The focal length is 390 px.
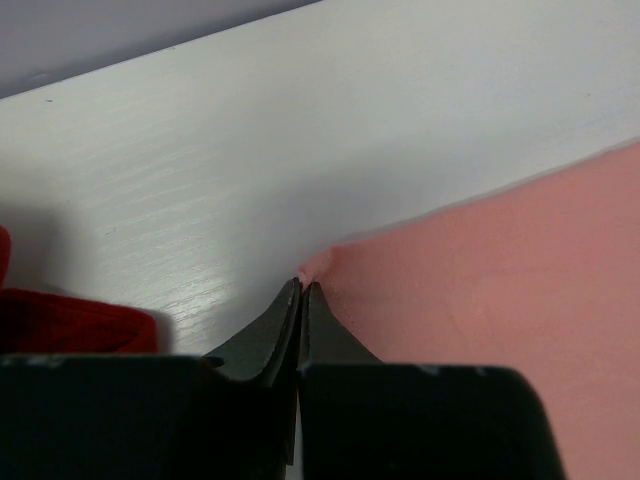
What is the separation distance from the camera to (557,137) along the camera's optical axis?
17.4 centimetres

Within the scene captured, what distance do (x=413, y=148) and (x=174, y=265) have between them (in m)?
0.109

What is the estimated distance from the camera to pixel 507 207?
16.8 centimetres

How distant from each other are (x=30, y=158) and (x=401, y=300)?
0.506 ft

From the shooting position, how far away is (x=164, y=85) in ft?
0.510

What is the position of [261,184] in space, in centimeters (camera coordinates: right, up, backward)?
(-2.3, 2.3, -15.7)

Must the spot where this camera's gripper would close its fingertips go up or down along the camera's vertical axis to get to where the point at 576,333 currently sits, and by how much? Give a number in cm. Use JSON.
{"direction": "down", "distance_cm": 2.1}

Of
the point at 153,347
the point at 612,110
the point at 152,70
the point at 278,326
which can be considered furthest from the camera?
the point at 612,110

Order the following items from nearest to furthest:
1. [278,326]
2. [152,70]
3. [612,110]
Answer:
[278,326]
[152,70]
[612,110]

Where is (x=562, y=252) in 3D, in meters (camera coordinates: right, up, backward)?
(0.106, -0.004, -0.168)

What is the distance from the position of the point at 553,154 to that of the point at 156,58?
174mm

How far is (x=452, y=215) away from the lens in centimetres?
16.5

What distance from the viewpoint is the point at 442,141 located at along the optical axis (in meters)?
0.168

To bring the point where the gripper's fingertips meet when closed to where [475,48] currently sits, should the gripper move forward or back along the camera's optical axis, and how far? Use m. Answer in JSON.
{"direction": "forward", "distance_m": 0.023}

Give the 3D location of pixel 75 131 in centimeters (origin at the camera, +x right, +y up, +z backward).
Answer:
(-9.4, 4.3, -15.0)

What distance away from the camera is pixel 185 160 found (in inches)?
6.08

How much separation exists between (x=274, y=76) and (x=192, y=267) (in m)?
0.085

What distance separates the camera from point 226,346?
0.085m

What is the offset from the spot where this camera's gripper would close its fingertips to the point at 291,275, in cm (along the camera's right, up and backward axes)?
(-0.5, 0.5, -0.7)

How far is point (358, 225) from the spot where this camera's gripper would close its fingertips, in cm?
3.5

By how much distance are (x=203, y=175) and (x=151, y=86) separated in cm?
4.1

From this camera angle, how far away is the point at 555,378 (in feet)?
0.532

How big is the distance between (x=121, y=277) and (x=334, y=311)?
8.3 cm

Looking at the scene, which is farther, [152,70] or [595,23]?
[595,23]

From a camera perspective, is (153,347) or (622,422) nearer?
(153,347)

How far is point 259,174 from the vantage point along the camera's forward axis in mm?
157
